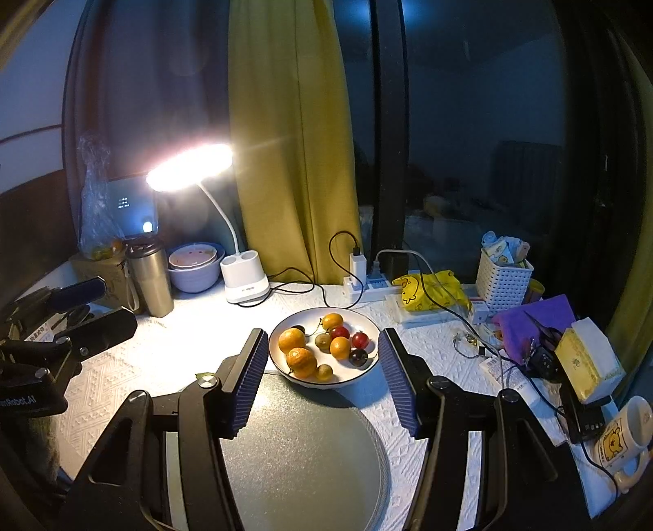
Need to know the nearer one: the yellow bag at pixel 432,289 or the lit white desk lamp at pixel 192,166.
The lit white desk lamp, I think.
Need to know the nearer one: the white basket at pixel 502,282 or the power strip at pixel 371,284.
The white basket, I think.
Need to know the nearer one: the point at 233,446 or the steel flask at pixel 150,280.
The point at 233,446, I think.
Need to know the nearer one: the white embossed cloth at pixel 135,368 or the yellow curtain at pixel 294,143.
The white embossed cloth, I think.
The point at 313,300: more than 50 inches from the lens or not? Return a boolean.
false
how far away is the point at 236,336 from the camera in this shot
The camera is 0.420 metres from the point at 236,336.
